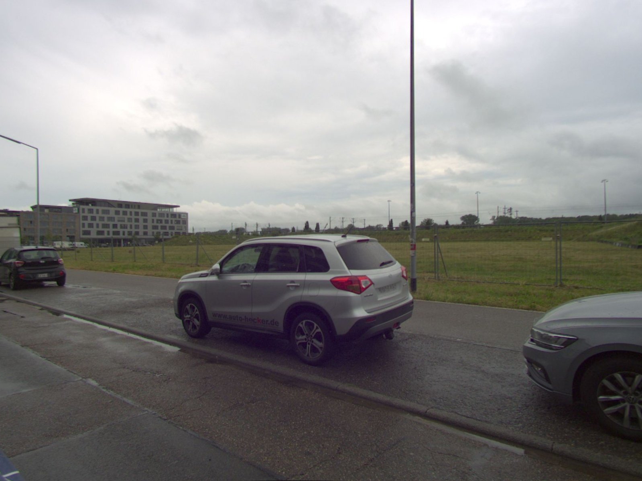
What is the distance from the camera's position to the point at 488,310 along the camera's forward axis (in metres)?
7.92

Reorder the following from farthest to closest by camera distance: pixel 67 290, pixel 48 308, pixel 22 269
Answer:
pixel 22 269
pixel 67 290
pixel 48 308

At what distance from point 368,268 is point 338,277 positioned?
393mm

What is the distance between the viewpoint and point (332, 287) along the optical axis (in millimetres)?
4809

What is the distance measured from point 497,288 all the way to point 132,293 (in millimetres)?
10223

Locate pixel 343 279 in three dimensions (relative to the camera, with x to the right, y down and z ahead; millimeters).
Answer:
(268, 454, 4776)

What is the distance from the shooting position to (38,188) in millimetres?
27856

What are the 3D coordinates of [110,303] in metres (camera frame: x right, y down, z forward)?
(-5.26, 1.54, 9.72)

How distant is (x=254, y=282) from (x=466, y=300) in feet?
17.8

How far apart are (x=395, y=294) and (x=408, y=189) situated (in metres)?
5.40

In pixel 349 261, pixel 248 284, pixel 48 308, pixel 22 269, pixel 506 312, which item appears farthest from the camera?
pixel 22 269

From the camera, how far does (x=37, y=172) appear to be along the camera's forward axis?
2788 centimetres

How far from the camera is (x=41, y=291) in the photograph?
1231 centimetres

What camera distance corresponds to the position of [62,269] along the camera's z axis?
14270mm

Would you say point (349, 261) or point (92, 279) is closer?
point (349, 261)

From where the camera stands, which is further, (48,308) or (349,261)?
(48,308)

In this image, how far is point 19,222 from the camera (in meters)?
18.5

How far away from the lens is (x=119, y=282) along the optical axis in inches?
562

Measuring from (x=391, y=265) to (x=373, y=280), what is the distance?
1.50 ft

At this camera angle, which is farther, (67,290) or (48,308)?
(67,290)

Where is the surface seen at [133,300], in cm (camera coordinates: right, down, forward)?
(-484, 151, 1009)

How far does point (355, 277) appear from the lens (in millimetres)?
4835

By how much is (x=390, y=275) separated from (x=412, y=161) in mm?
5792
